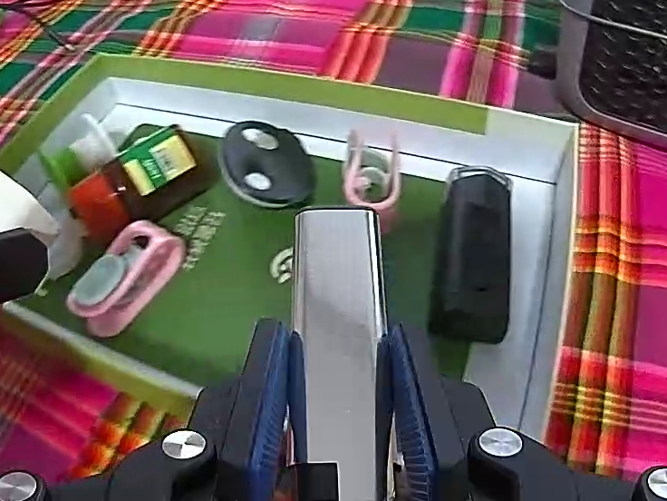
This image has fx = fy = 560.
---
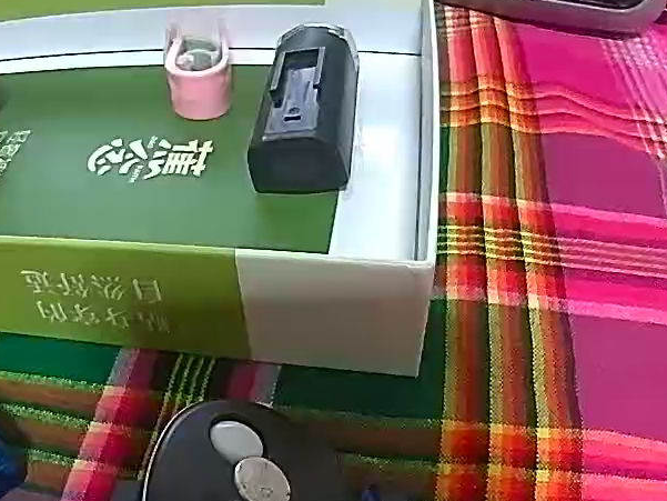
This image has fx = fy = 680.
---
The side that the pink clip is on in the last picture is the left.
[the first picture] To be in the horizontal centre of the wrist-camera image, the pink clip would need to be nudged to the right.
